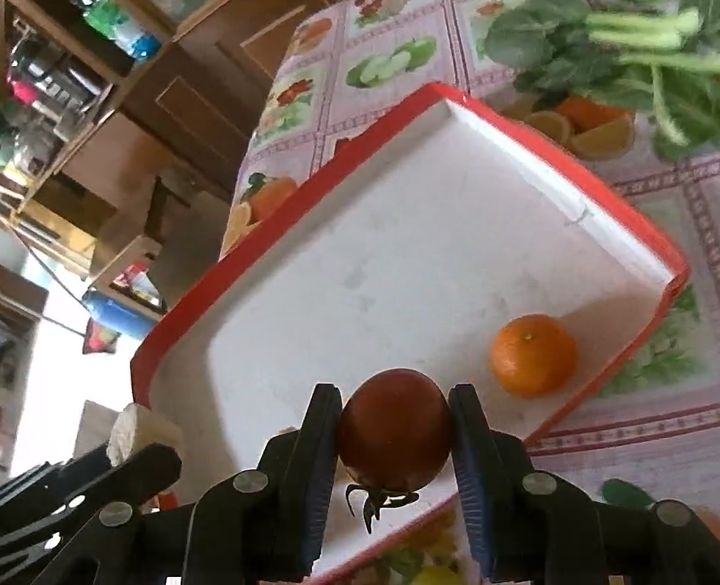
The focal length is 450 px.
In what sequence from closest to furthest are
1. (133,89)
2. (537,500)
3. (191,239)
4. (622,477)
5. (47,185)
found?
(537,500) < (622,477) < (191,239) < (133,89) < (47,185)

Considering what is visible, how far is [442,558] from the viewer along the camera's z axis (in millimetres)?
180

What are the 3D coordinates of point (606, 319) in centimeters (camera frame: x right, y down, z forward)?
(11.0, 1.3, 18.1)

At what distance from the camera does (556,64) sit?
245 mm

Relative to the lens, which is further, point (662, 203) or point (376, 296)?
point (376, 296)

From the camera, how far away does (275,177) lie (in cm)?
35.1

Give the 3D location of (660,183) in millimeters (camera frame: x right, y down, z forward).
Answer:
(154, -56, 190)

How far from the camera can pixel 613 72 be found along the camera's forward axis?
0.22 metres

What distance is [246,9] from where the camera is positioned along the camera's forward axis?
3.216 feet

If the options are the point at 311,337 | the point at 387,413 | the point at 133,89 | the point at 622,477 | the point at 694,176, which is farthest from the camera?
the point at 133,89

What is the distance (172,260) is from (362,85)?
77.1 centimetres

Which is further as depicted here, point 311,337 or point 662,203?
point 311,337

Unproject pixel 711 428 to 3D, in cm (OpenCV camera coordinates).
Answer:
(14.4, 5.8, 13.8)

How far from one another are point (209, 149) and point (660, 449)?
1406 mm

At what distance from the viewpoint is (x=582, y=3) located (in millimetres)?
232

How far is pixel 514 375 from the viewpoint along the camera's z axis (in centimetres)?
16.9

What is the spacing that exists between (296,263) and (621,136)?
0.708 ft

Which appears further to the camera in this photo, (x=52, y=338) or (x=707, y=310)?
(x=52, y=338)

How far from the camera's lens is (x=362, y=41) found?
15.14 inches

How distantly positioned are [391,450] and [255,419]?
0.17m

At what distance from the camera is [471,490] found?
83mm

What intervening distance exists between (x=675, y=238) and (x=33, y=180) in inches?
69.20

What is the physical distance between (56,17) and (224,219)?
87.3 centimetres
